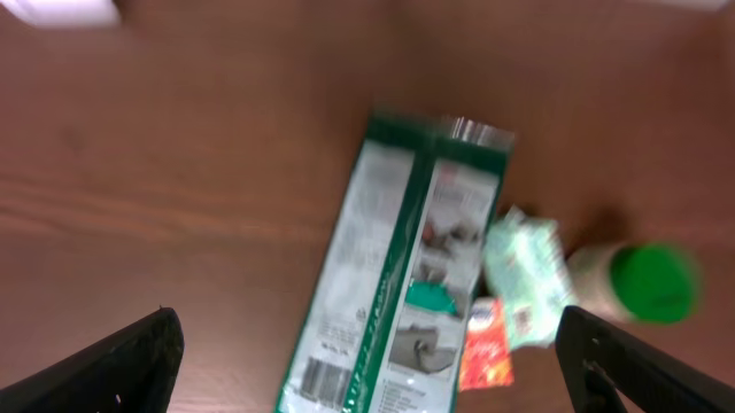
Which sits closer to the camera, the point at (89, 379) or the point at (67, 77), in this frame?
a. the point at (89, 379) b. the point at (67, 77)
a.
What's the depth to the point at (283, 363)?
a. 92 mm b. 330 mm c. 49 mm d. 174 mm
b.
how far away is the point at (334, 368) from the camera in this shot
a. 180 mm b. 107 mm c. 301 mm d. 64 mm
c.
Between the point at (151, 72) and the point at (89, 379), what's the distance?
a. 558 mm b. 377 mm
b.
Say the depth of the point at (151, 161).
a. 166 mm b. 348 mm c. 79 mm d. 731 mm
b.
